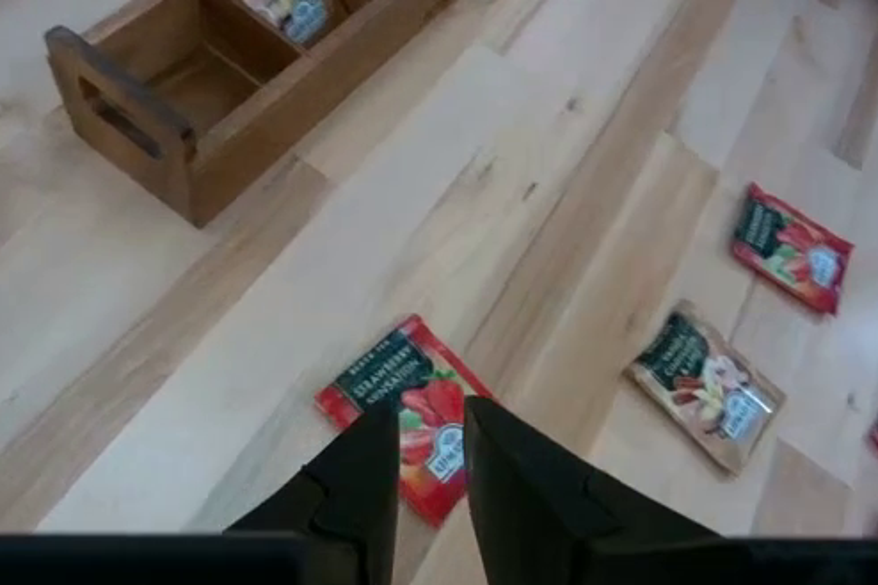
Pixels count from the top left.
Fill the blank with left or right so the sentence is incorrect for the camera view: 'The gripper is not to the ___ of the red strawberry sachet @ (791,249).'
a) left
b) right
a
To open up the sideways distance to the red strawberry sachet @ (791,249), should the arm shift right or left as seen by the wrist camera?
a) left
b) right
a
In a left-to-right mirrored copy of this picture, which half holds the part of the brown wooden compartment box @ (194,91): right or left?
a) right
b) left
a
